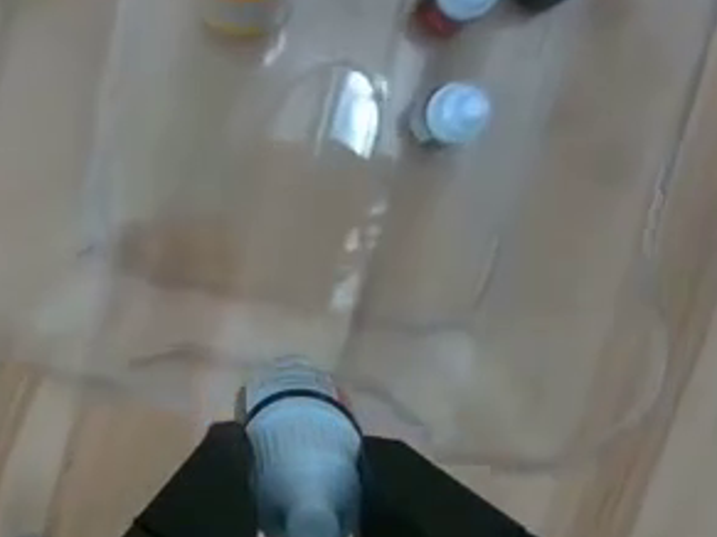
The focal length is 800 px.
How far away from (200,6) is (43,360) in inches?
5.32

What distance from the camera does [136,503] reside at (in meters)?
0.285

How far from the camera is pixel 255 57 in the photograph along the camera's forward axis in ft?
0.890

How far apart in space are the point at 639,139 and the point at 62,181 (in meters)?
0.198

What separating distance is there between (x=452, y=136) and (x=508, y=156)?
0.136 ft

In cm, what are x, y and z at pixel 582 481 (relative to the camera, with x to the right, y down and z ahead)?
(8.1, 7.9, 30.4)

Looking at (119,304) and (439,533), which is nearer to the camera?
(439,533)

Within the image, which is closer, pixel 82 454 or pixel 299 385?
pixel 299 385

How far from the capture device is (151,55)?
0.876 ft

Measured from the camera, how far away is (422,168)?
0.283m

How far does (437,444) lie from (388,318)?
0.051 m

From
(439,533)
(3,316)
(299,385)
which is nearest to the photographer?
(439,533)

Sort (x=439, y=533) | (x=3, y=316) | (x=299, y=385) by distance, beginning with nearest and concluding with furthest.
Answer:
(x=439, y=533)
(x=299, y=385)
(x=3, y=316)

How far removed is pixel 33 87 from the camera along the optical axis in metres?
0.264

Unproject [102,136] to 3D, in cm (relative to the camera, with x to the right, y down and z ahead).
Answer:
(-8.8, -4.5, 26.8)

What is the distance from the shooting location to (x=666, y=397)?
0.304 meters

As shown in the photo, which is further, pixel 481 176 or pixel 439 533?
pixel 481 176

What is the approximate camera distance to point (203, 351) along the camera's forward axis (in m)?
0.281

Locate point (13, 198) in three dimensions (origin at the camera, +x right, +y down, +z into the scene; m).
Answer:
(-0.121, -0.025, 0.267)

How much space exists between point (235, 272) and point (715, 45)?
178 mm

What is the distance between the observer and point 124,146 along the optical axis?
27.0 cm

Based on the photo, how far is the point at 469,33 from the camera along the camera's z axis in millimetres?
280
